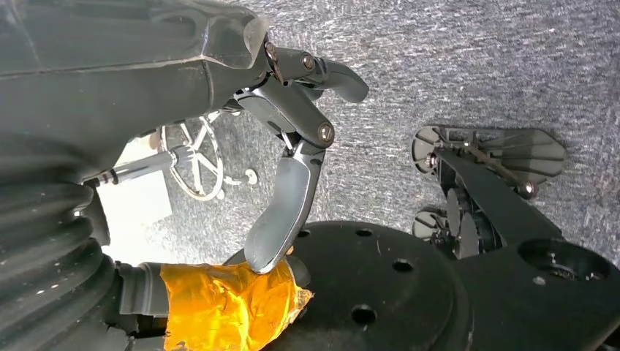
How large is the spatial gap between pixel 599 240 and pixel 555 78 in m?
0.247

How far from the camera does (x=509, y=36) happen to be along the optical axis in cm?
43.8

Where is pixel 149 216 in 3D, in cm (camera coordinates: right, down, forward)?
(-61.1, 14.9, 119.6)

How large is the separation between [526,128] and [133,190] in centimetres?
115.7

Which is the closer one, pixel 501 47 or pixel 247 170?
pixel 501 47

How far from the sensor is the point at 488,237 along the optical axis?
25.8 centimetres

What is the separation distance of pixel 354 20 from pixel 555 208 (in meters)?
0.445

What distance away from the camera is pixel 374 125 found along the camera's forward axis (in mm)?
605

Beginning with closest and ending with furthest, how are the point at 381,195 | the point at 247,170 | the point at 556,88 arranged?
the point at 556,88, the point at 381,195, the point at 247,170

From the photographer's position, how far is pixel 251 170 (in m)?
0.862

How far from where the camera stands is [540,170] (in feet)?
1.499

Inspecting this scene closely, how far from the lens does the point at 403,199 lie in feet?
2.048

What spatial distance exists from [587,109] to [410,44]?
26.1 cm

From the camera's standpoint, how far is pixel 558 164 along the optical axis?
0.442 meters

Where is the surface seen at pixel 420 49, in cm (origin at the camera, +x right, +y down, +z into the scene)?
(17.7, -20.8, 51.2)

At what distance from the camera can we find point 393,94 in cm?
56.3

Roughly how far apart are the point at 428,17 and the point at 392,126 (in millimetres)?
185

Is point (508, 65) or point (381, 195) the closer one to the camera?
point (508, 65)

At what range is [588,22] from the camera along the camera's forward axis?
1.272 ft

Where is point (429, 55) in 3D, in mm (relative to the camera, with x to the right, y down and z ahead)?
(191, -197, 506)

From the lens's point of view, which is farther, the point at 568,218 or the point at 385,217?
the point at 385,217

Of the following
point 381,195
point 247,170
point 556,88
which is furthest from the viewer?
point 247,170

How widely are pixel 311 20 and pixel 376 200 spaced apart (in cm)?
38.1
